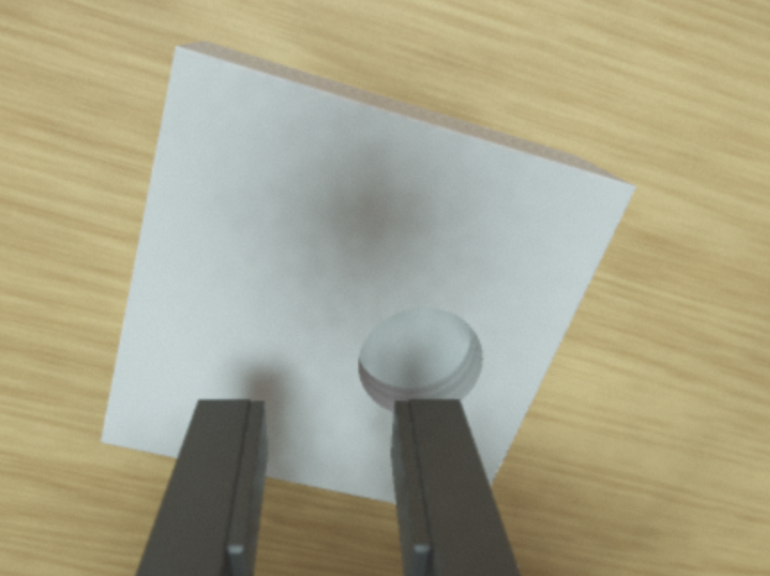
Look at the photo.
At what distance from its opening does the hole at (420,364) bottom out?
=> ~0.4 inches.
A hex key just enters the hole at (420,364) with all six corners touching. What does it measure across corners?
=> ~1.0 inches.
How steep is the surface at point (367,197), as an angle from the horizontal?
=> ~0 degrees.
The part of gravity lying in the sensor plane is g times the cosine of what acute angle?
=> ~65 degrees.
